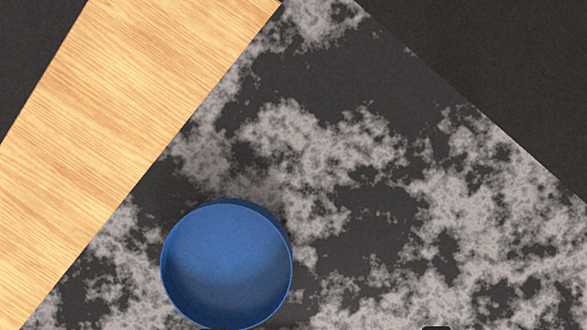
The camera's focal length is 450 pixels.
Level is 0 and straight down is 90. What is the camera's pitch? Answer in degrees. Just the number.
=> 82
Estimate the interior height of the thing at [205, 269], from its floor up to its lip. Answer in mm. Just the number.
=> 19
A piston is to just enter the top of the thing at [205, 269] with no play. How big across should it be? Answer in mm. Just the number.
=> 105
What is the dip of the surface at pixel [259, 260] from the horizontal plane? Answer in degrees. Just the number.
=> 0
